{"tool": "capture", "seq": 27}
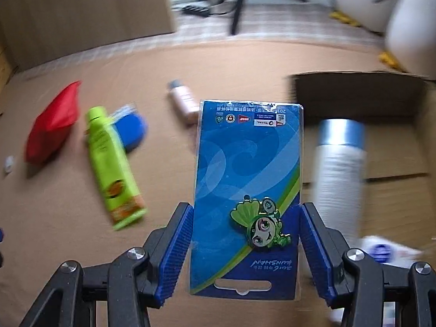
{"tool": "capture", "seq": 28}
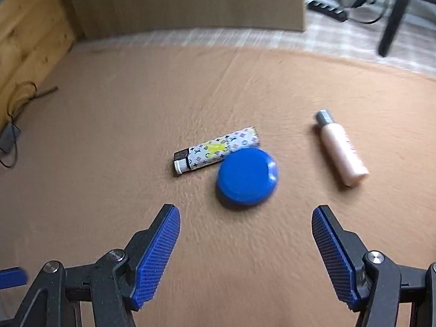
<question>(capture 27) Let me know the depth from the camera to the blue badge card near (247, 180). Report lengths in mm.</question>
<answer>118 millimeters.</answer>
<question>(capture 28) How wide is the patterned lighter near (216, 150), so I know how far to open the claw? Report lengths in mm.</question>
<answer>23 millimeters.</answer>
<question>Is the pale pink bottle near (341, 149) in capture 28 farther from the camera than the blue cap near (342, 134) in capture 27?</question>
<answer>Nope.</answer>
